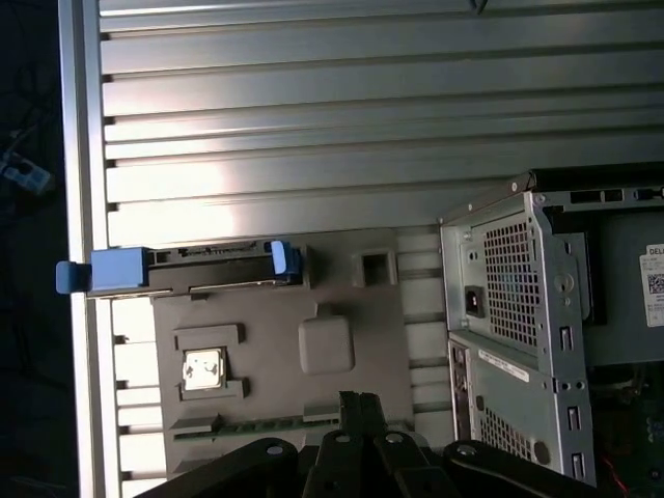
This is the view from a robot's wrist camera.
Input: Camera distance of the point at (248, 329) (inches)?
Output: 14.1
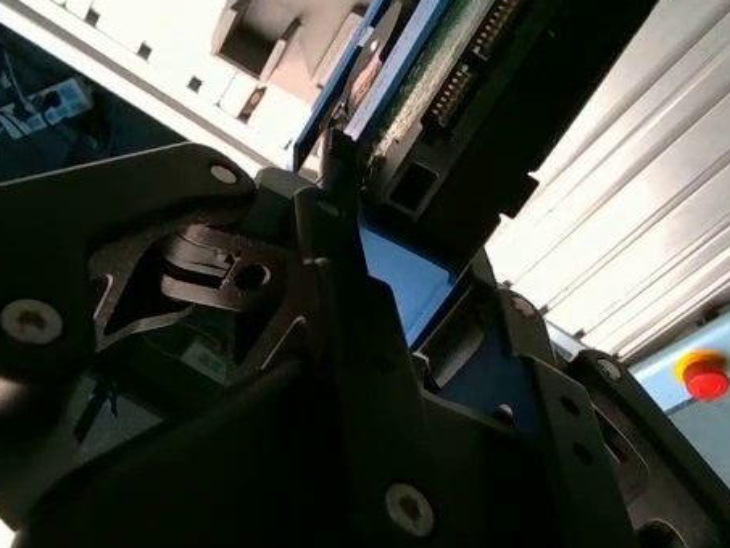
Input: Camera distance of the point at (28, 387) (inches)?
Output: 2.5
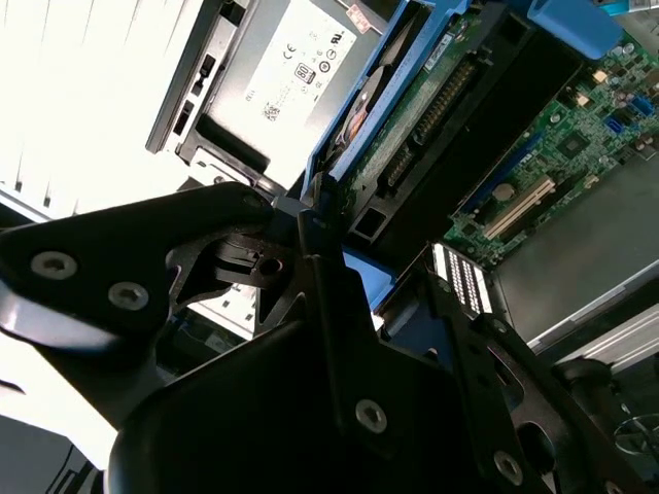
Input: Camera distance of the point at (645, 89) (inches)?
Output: 13.8
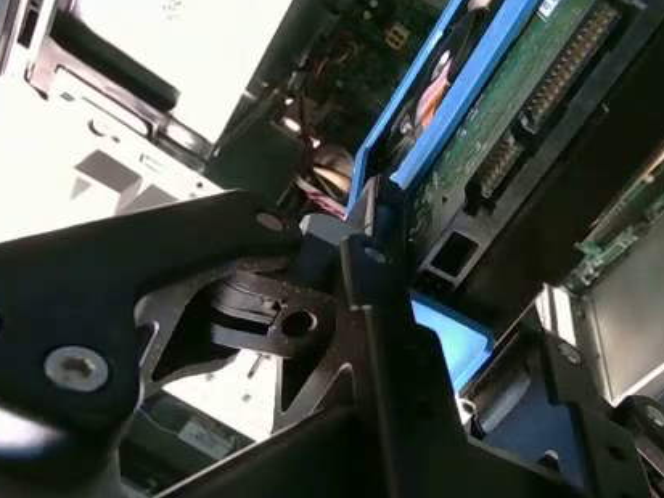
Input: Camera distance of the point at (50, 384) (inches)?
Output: 2.7
